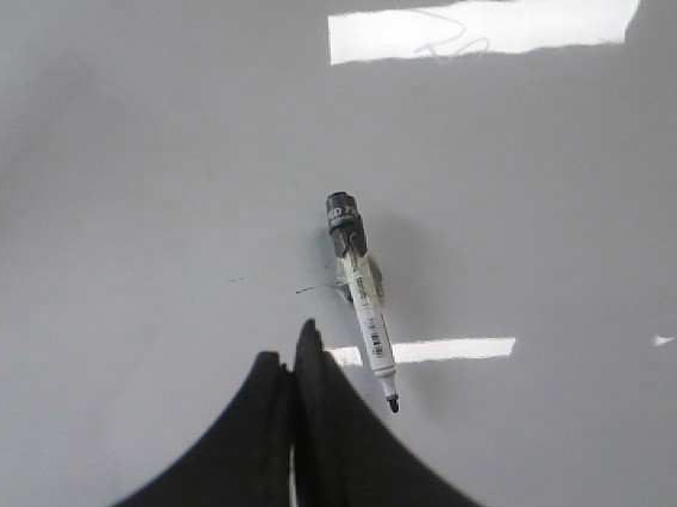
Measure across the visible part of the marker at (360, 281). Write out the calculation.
Physical span: about 13.8 cm
Opposite edges: (336, 192), (395, 412)
Span in the image = sqrt((395 - 336)^2 + (412 - 192)^2) = 228 px
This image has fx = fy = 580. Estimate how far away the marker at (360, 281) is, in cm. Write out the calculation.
Distance = focal length * physical span / span in the image = 580 * 13.8 / 228 = 35.1 cm
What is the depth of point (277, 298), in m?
0.381
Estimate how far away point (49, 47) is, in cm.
42.5
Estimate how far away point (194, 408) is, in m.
0.362
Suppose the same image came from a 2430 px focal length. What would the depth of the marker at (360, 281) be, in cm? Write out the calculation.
Distance = focal length * physical span / span in the image = 2430 * 13.8 / 228 = 147.1 cm
